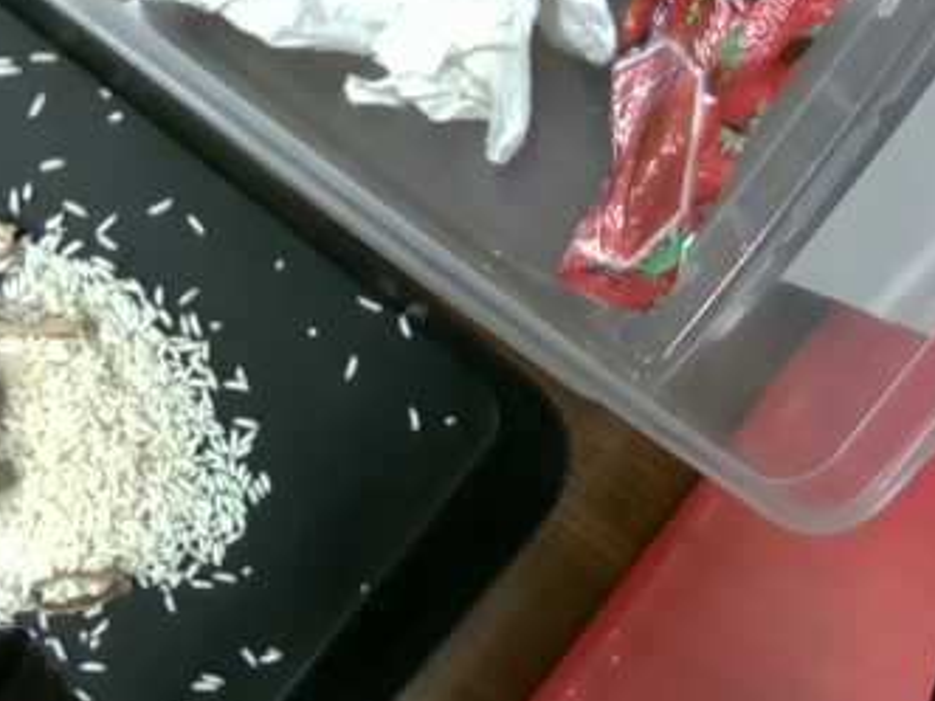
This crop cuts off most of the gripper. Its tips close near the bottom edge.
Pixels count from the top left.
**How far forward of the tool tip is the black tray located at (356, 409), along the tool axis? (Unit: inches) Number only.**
6.3

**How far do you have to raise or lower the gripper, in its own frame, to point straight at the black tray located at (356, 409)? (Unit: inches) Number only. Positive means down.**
2.3

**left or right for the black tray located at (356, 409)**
left

